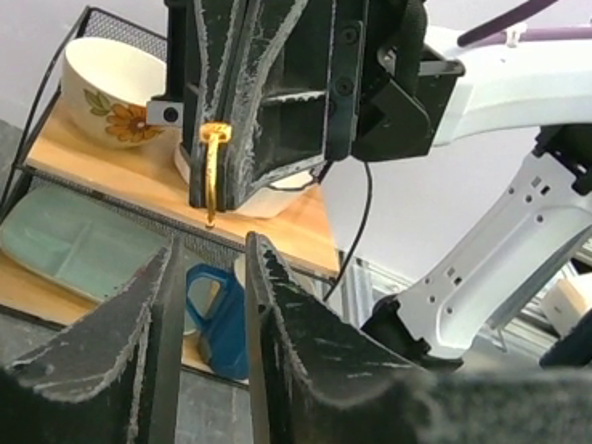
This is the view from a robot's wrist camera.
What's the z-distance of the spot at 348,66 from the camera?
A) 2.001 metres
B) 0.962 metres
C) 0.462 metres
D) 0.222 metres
D) 0.222 metres
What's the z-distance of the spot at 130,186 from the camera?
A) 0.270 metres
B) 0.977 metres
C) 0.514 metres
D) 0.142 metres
C) 0.514 metres
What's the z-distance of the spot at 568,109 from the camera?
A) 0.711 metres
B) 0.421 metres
B) 0.421 metres
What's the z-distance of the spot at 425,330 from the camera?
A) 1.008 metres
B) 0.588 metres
B) 0.588 metres
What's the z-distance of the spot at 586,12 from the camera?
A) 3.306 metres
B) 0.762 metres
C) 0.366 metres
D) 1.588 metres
B) 0.762 metres
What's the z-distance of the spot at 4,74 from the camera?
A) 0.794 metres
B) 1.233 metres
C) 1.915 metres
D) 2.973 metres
A) 0.794 metres
